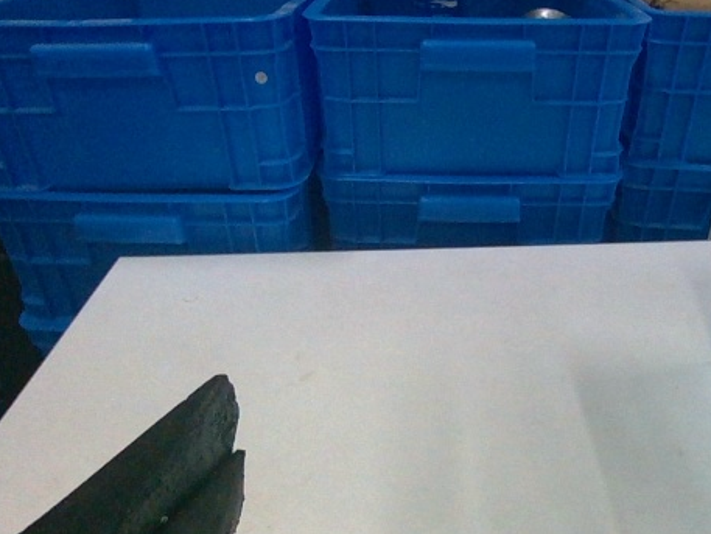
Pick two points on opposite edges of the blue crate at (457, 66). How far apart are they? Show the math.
True size ≈ 29.0 cm
Endpoints: (319, 66), (630, 66)
Apparent size = 630 - 319 = 311 px
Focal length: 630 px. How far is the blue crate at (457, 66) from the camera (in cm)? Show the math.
Distance from the camera = focal length * true size / apparent size = 630 * 29.0 / 311 = 58.7 cm
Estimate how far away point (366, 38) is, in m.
0.567
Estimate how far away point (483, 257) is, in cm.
60.6
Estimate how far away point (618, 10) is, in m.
0.639
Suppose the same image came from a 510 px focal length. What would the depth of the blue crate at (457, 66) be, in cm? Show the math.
Distance from the camera = focal length * true size / apparent size = 510 * 29.0 / 311 = 47.6 cm
